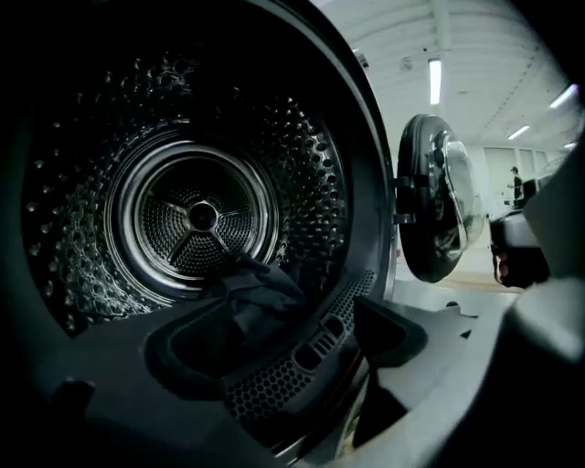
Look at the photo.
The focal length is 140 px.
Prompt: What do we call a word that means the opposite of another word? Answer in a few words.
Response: An antonym

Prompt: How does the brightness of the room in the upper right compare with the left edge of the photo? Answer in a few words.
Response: The room is much brighter

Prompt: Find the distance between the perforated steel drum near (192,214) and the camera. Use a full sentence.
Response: Seen from the camera, the perforated steel drum near (192,214) lies at a depth of 38.6 cm.

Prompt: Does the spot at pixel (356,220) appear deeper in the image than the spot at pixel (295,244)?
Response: No

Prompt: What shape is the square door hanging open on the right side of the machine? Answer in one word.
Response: Round

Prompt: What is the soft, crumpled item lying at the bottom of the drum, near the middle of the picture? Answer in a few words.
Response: A dark piece of cloth

